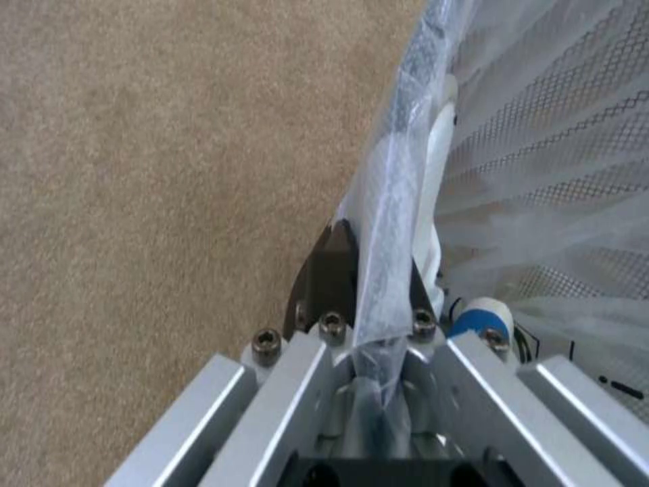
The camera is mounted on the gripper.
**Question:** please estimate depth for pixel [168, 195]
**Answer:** approximately 36.2 centimetres

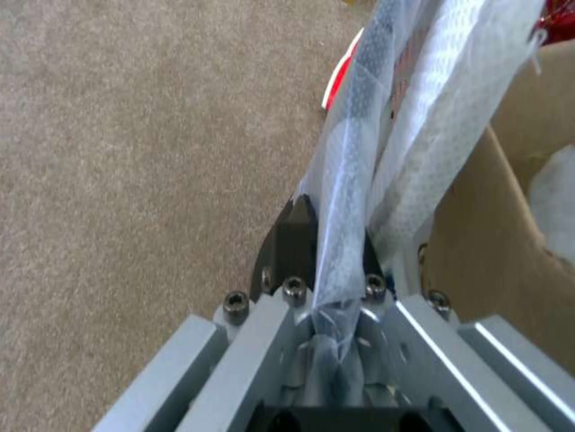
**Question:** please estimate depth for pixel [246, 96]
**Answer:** approximately 43.1 centimetres

